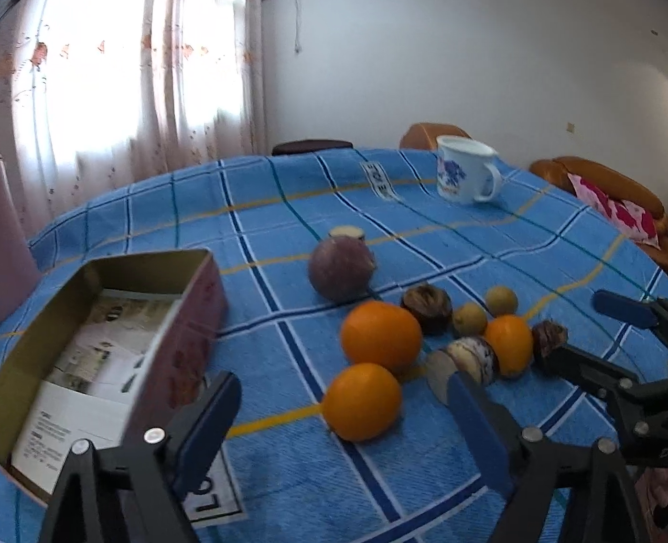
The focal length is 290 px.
**the depth at the spot at [459, 354] (centimetres)? Reply in plain English.**
Seen from the camera, the spot at [459, 354] lies at a depth of 14cm.

**the depth at the spot at [296, 410] (centimetres)? Reply in plain English.**
Seen from the camera, the spot at [296, 410] lies at a depth of 14cm.

**the depth at the spot at [278, 226] (centimetres)? Reply in plain English.**
Seen from the camera, the spot at [278, 226] lies at a depth of 34cm.

**the depth at the spot at [197, 105] (centimetres)? Reply in plain English.**
Seen from the camera, the spot at [197, 105] lies at a depth of 141cm.

**the depth at the spot at [572, 276] (centimetres)? Reply in plain English.**
Seen from the camera, the spot at [572, 276] lies at a depth of 26cm.

**the depth at the spot at [324, 355] (centimetres)? Reply in plain English.**
Seen from the camera, the spot at [324, 355] lies at a depth of 18cm.

**Can you tell if the spot at [453, 348] is more than 8cm away from the camera?**
Yep.

**How far apart, point to point, are the spot at [459, 354] and the spot at [278, 226] (centimetres)? Reply in plain English.**
As the crow flies, the spot at [459, 354] to the spot at [278, 226] is 26cm.

